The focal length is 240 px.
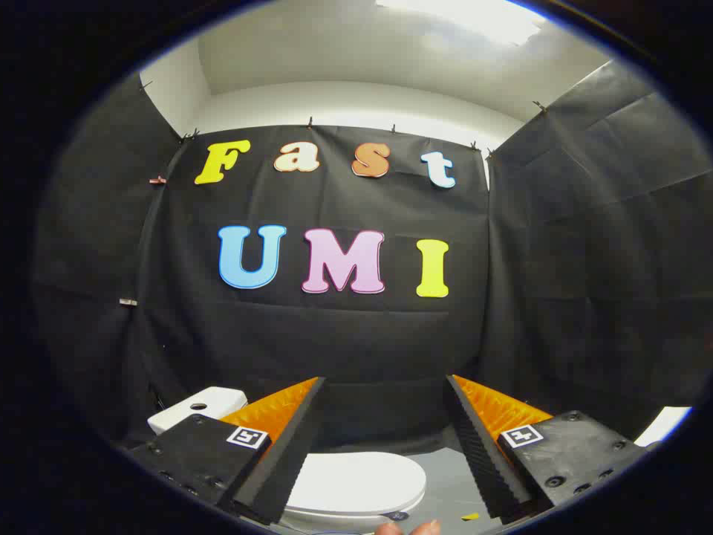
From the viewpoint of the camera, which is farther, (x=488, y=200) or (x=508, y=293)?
(x=488, y=200)

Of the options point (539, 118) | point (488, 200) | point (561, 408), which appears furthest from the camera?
point (488, 200)

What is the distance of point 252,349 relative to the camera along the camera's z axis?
0.908 metres

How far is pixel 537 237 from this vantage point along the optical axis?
85.6 centimetres

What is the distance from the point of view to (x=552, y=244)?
0.760m

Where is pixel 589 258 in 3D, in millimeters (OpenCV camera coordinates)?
(820, -52, 568)

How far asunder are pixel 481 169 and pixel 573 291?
3.397 ft

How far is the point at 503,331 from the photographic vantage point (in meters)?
0.973

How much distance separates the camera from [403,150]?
120.3 cm

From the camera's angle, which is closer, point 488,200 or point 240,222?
point 240,222

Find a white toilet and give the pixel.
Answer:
[354, 484]

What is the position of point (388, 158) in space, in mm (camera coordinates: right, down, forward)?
(154, -672, 1179)

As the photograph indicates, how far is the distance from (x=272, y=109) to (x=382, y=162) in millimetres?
874

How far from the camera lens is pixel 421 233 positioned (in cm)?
112.9

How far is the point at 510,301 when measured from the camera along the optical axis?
98.6cm

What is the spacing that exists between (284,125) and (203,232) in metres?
0.807

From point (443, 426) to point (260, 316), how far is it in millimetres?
1146

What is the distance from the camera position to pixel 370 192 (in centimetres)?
112.5
